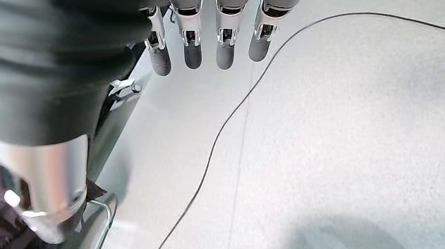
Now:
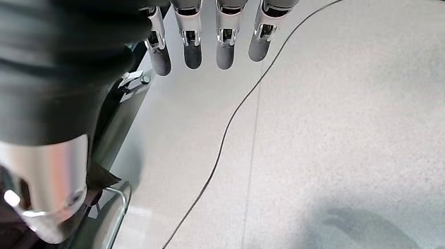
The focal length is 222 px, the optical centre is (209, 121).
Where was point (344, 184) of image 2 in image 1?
[327, 203]
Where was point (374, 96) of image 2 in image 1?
[357, 114]
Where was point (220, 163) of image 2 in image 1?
[207, 177]
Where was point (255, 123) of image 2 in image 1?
[242, 137]
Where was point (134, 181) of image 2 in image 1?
[120, 193]
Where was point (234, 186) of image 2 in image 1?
[220, 201]
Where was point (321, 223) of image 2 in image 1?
[304, 242]
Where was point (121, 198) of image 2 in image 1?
[106, 211]
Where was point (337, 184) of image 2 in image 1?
[320, 203]
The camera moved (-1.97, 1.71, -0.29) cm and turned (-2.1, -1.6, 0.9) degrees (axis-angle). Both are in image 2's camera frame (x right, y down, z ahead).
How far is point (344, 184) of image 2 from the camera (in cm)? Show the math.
In image 1: (327, 203)
Lens distortion: small
Corrected for the turn = (327, 203) rotated by (2.1, 1.6, -0.9) degrees = (335, 193)
Shift in x = 335 - 344 = -9 px, too small to triangulate
Depth ≈ 44.7 cm
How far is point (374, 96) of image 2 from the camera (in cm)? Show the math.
In image 1: (357, 114)
Lens distortion: small
Corrected for the turn = (357, 114) rotated by (2.1, 1.6, -0.9) degrees = (366, 103)
Shift in x = 366 - 374 = -8 px, too small to triangulate
Depth ≈ 49.8 cm
